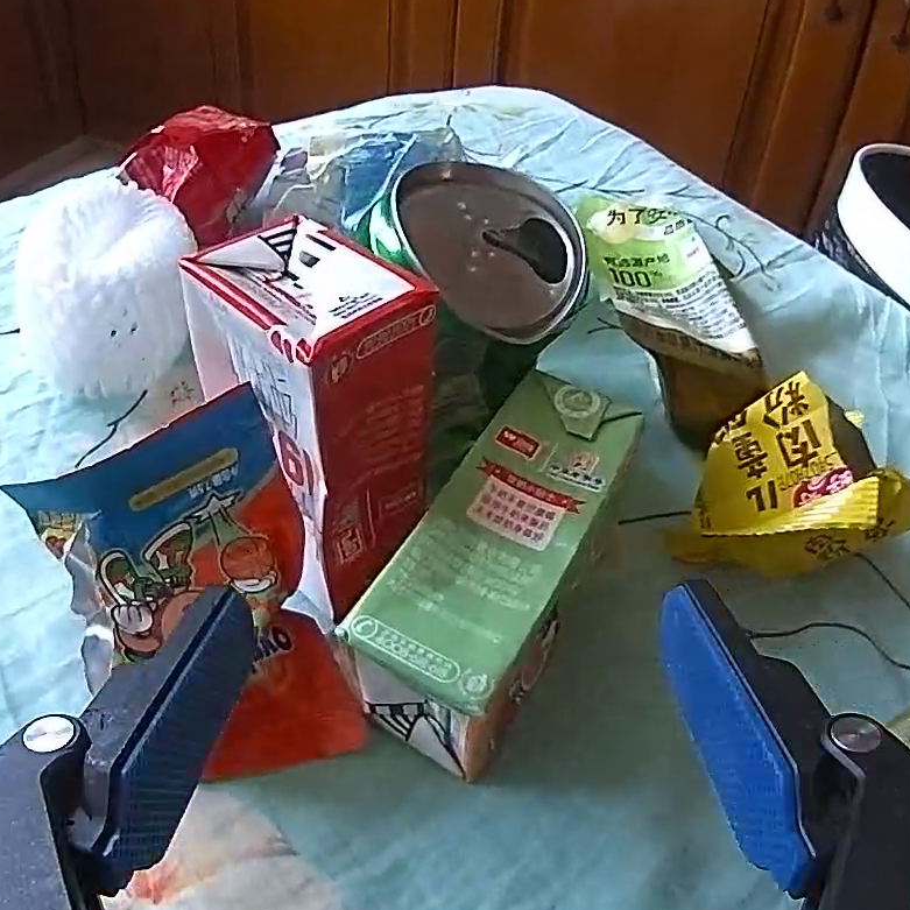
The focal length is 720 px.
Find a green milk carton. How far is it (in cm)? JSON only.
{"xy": [449, 636], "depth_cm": 12.4}
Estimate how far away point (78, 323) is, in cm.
18.6
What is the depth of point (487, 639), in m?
0.124
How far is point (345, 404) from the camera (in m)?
0.129
